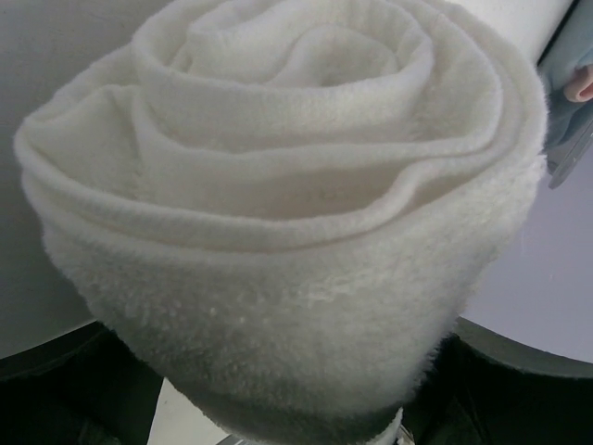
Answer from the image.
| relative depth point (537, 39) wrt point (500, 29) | 92 millimeters |
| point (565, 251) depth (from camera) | 679 millimeters |
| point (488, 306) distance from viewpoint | 770 millimeters |
